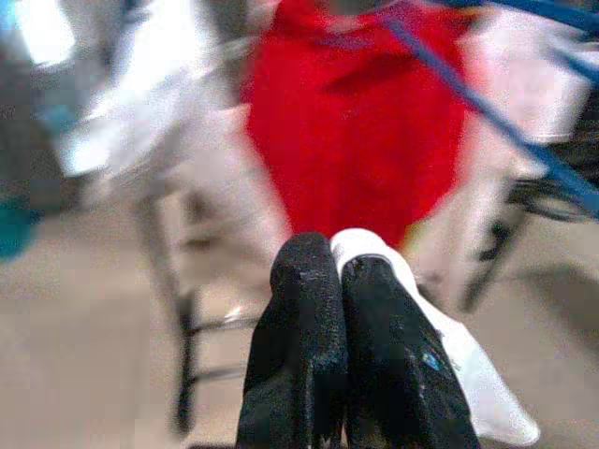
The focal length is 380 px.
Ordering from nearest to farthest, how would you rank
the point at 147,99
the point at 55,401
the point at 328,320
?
the point at 328,320
the point at 147,99
the point at 55,401

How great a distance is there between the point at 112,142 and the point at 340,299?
452mm

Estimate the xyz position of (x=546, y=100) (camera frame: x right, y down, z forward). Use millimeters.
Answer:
(343, -179, 529)

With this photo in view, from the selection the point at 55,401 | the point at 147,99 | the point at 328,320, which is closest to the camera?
the point at 328,320

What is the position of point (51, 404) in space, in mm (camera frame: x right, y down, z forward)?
(-572, 403, 843)

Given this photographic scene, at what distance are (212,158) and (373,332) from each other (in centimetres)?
45.4

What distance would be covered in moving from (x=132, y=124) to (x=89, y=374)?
0.726 meters

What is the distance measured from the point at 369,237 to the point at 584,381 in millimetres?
1129

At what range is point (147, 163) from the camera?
0.480 m

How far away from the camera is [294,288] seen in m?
0.070

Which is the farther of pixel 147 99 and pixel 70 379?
pixel 70 379

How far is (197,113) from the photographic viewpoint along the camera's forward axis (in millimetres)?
442

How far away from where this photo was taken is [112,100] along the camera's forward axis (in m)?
0.414

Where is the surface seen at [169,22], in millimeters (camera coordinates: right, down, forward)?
(-145, -219, 399)

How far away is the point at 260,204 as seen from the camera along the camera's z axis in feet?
1.775

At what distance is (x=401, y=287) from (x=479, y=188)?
0.658 meters

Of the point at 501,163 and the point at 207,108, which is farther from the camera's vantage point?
the point at 501,163

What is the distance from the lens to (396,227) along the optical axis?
25.41 inches

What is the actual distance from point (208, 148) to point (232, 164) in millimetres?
36

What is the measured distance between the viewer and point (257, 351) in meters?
0.067

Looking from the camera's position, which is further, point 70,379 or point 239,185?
point 70,379

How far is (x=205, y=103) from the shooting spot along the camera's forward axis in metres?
0.433

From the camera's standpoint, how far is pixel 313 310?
65 mm
